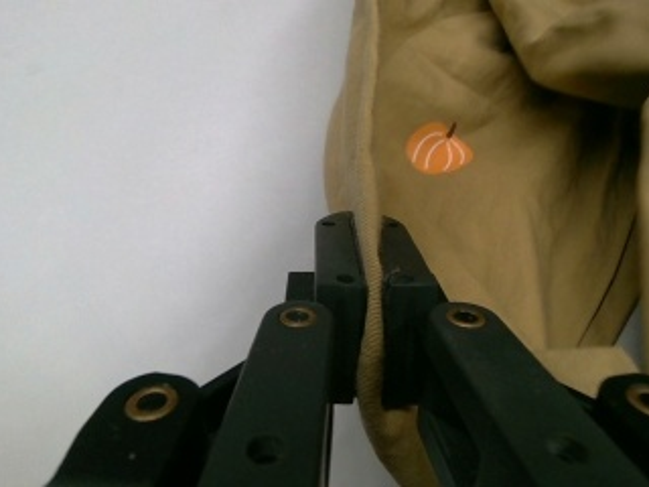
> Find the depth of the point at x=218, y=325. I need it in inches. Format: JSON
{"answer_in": 5.6}
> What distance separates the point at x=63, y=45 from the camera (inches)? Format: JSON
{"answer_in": 8.3}
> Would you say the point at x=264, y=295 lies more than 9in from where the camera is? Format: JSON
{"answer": false}
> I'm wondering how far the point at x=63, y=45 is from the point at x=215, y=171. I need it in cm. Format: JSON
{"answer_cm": 11.4}
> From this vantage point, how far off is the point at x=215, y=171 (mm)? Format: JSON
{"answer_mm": 173}
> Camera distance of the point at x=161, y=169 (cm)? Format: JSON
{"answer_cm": 17.4}
